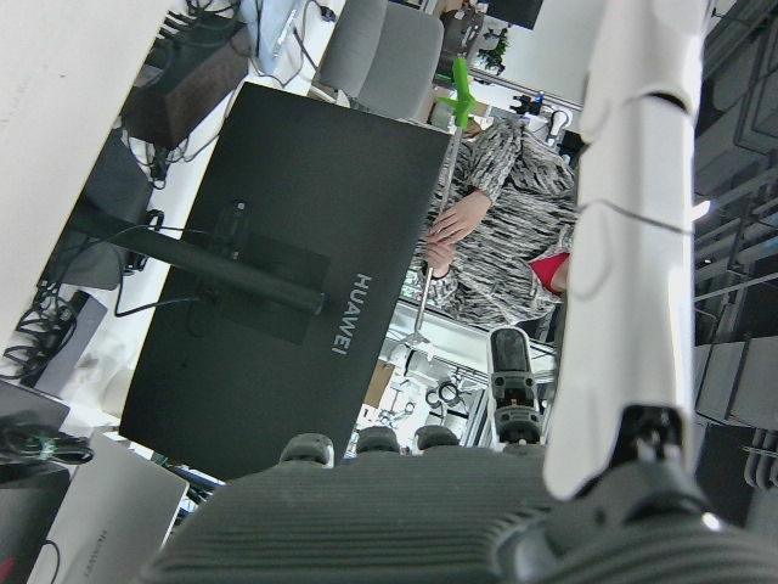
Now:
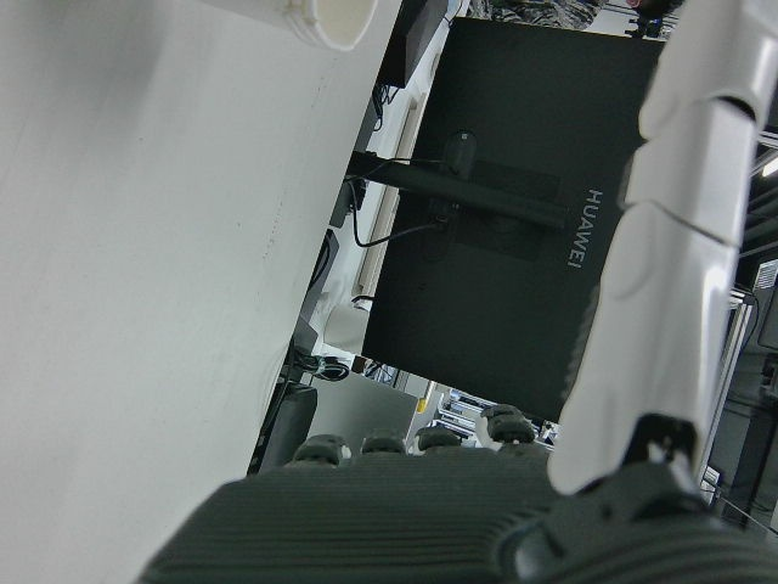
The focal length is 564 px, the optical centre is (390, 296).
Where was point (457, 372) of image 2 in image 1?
[216, 459]
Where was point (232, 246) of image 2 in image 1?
out of view
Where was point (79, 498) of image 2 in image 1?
out of view
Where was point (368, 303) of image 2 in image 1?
hidden
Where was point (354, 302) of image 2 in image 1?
hidden
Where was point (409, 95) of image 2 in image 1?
hidden
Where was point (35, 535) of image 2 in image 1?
out of view
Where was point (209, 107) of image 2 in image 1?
out of view
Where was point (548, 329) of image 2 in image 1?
[310, 417]
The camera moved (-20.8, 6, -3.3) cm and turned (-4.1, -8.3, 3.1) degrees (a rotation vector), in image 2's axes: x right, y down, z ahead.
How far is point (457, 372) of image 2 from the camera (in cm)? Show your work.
Same point in image 1: (216, 459)
Lens distortion: small
Without the rotation = (216, 459) rotated by (4.1, 8.3, -3.1) degrees = (312, 418)
Disparity in x = 312 - 457 = -145 px
Pixels from centre = 312 - 390 = -78 px
Depth = (focal length * move right - pixels from centre * move ahead) / disparity = (564 * (-20.8) - (-78) * (-3.3)) / (-145) = (-11731.2 - 257.4) / (-145) = -11988.6 / (-145) = 82.7 cm
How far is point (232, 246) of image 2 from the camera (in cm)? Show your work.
Same point in image 1: out of view, so can't triangulate
Depth by eye: about 45.4 cm
